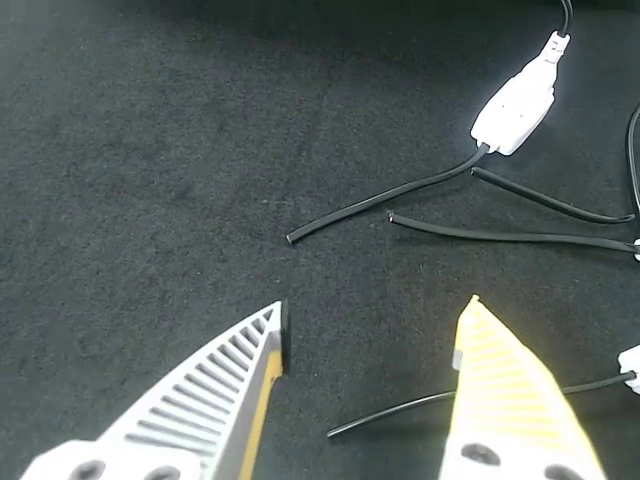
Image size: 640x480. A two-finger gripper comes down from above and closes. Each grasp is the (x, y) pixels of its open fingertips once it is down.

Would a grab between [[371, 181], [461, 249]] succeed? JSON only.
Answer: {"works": false, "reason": "slips"}

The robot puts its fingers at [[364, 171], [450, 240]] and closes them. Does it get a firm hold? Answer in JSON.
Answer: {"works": false, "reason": "slips"}

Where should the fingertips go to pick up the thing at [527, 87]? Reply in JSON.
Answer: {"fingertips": [[492, 56], [580, 112]]}

